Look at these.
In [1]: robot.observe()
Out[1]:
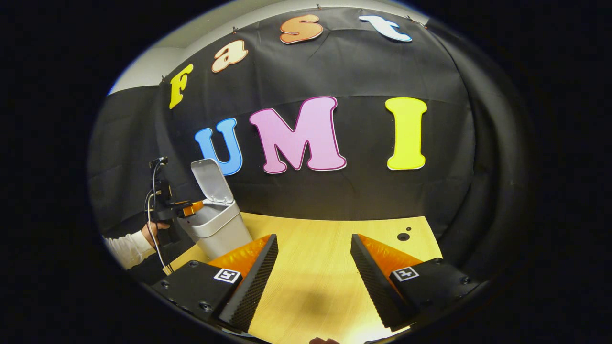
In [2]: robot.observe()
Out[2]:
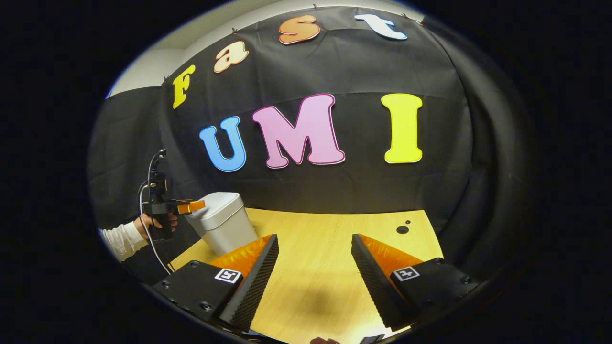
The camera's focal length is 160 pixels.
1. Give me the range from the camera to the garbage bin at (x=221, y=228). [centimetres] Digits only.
46
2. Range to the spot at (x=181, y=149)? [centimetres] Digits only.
68
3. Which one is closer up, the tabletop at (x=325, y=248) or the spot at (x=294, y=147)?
tabletop at (x=325, y=248)
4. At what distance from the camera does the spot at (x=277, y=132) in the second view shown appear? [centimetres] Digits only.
57
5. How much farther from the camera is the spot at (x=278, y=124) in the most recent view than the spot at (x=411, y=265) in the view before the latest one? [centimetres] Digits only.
49
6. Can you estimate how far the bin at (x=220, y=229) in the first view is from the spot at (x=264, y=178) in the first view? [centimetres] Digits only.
31
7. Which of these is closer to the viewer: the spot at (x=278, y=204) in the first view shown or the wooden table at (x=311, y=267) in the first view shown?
wooden table at (x=311, y=267) in the first view shown
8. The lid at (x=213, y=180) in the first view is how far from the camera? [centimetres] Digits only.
49
